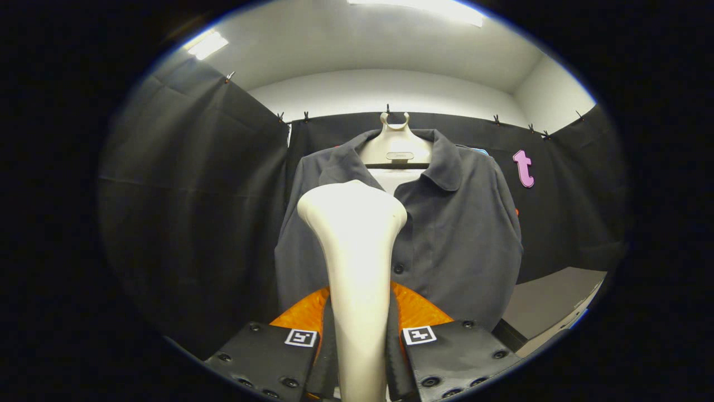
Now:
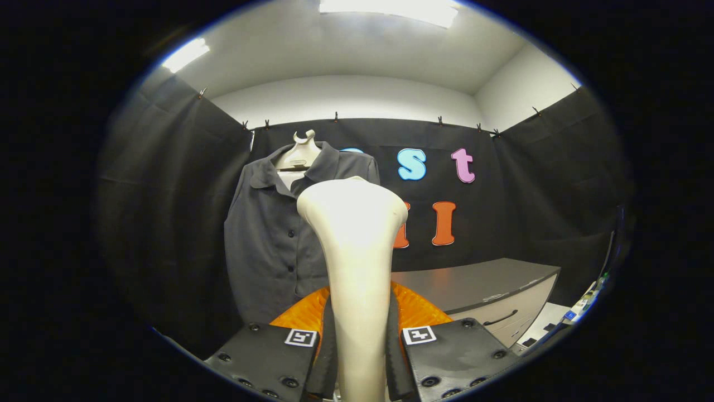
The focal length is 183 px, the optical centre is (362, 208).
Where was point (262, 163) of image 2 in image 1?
[334, 155]
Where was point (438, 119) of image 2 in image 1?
[494, 118]
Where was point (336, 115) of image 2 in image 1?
[387, 107]
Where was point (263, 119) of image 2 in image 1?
[302, 111]
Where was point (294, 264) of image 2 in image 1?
hidden
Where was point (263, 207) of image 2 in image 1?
hidden
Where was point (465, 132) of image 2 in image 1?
[520, 132]
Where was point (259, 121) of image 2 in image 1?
[297, 114]
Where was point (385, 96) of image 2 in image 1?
[431, 91]
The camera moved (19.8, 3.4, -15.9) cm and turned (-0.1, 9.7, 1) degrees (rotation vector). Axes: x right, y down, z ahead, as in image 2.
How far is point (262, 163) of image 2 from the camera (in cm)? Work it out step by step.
In image 1: (334, 155)
Lens distortion: too large to triangulate
Estimated depth ~ 49.5 cm
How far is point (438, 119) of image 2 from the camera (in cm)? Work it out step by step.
In image 1: (494, 118)
Lens distortion: too large to triangulate
Estimated depth ~ 138.4 cm
